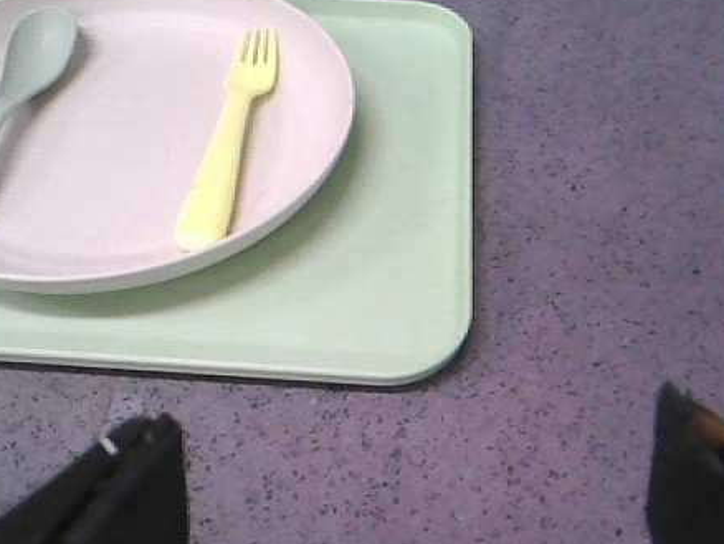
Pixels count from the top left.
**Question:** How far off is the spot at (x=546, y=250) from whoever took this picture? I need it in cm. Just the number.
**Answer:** 35.6

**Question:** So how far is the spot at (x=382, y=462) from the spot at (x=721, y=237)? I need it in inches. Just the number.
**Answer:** 7.4

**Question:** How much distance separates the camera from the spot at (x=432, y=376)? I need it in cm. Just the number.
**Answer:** 31.4

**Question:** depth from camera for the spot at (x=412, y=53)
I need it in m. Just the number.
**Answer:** 0.451

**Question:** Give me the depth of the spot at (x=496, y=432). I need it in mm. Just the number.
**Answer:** 299

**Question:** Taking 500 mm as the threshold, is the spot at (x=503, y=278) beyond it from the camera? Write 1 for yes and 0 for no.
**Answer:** 0

